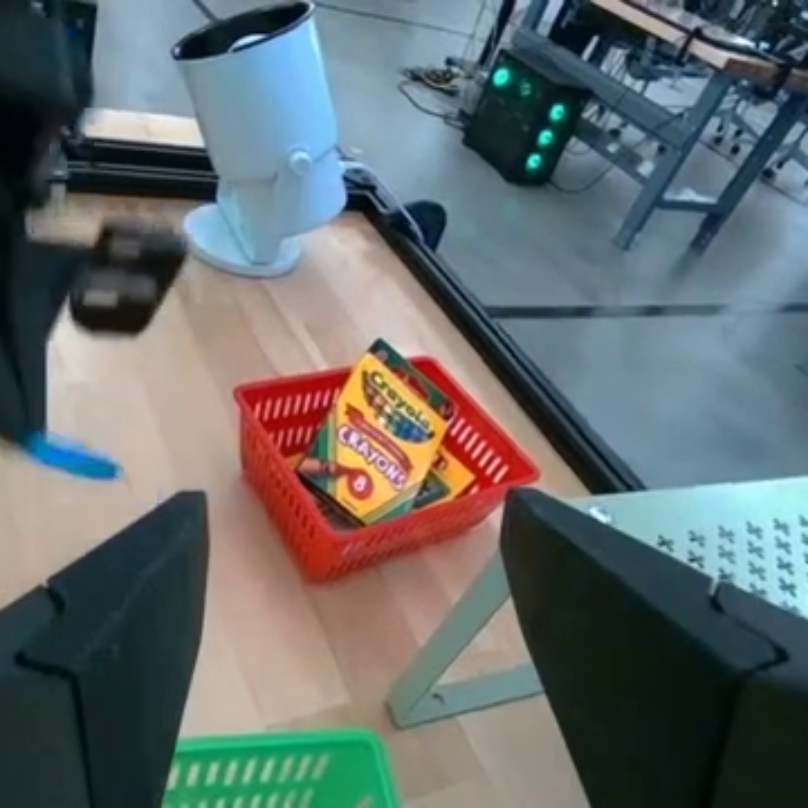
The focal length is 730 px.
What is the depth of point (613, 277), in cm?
293.5
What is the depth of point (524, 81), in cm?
335.5
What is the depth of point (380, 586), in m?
0.406
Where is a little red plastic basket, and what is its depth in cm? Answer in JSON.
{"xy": [283, 405], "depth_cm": 43.1}
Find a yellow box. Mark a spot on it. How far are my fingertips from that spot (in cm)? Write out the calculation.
Where the fingertips would meet: pixel (368, 524), depth ≈ 10.9 cm
Yellow box: pixel (369, 461), depth ≈ 41.5 cm
Forward = object depth - fingertip depth = 41.5 - 10.9 = 30.6 cm
Right of the fingertips ≈ 3.0 cm
Down from the fingertips ≈ 1.6 cm
Total distance = sqrt(forward^2 + right^2 + down^2) = sqrt(30.6^2 + 3.0^2 + 1.6^2) = 30.8 cm
